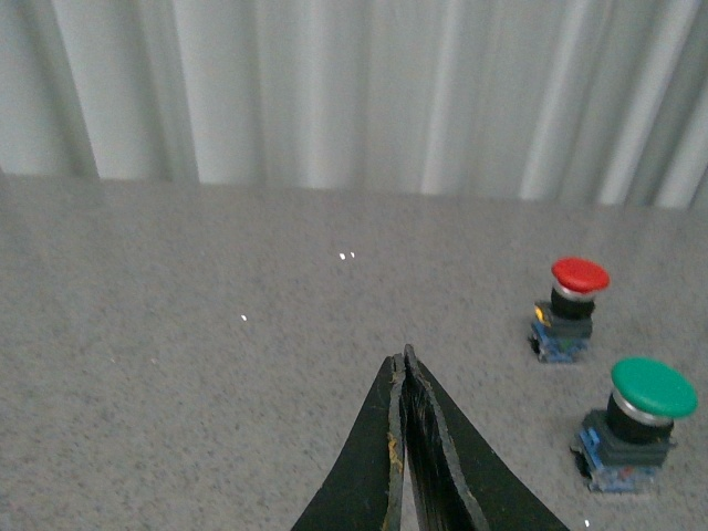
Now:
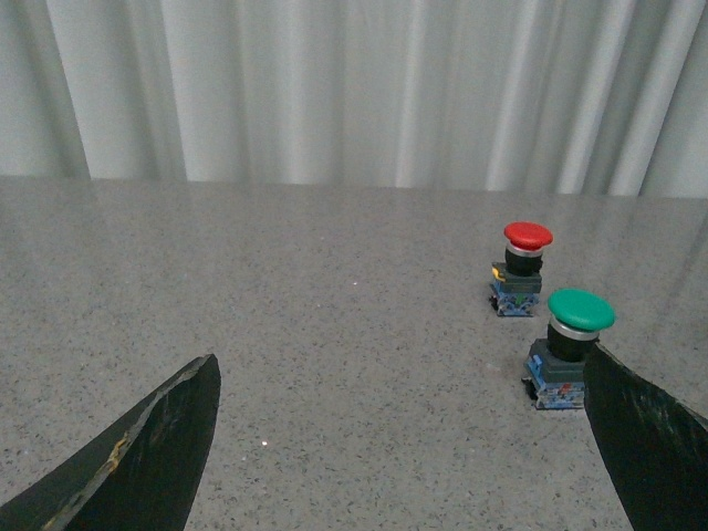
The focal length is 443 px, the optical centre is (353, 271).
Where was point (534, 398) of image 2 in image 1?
[587, 477]
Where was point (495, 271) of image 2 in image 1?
[538, 312]
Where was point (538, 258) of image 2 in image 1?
[590, 302]
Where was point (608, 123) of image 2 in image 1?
[661, 127]
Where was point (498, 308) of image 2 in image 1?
[539, 351]
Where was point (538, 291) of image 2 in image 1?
[587, 337]
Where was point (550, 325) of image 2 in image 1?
[612, 400]
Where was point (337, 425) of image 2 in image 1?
hidden
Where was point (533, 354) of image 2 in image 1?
[588, 426]
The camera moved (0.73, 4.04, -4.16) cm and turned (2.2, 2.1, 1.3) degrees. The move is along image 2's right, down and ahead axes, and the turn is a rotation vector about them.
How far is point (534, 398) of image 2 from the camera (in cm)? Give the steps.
In image 1: (587, 477)
Lens distortion: small
Corrected for the turn = (587, 477) rotated by (-2.2, -2.1, -1.3) degrees = (575, 489)
Shift in y = 489 - 398 = 91 px
Pixels from centre = 489 - 271 = 218 px
Depth = (focal length · move down - pixels from centre · move ahead) / shift = (443 · 4.04 - 218 · (-4.16)) / 91 = (1789.72 - (-906.88)) / 91 = 2696.6 / 91 = 29.6 cm
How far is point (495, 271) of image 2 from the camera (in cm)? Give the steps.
In image 1: (538, 312)
Lens distortion: small
Corrected for the turn = (538, 312) rotated by (-2.2, -2.1, -1.3) degrees = (521, 325)
Shift in y = 325 - 271 = 54 px
Pixels from centre = 325 - 271 = 54 px
Depth = (focal length · move down - pixels from centre · move ahead) / shift = (443 · 4.04 - 54 · (-4.16)) / 54 = (1789.72 - (-224.64)) / 54 = 2014.36 / 54 = 37.3 cm
